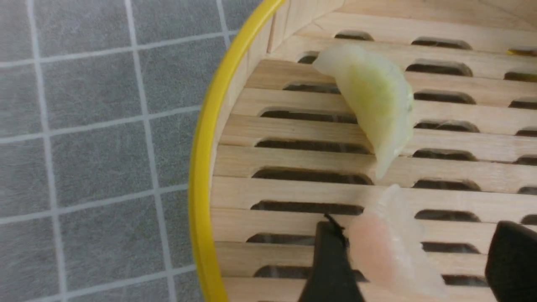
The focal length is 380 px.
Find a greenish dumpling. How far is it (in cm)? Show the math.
Location: (373, 105)
Opposite edges: (345, 44), (403, 148)
Size in the image = √((403 - 345)² + (148 - 44)²) = 119 px
Physical size ≈ 5.2 cm
Distance from the camera = focal length × physical size / size in the image = 380 × 5.2 / 119 = 16.6 cm
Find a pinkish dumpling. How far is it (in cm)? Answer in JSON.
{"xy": [386, 248], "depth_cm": 14.9}
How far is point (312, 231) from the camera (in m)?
0.163
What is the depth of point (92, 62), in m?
0.201
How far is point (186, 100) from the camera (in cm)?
20.2
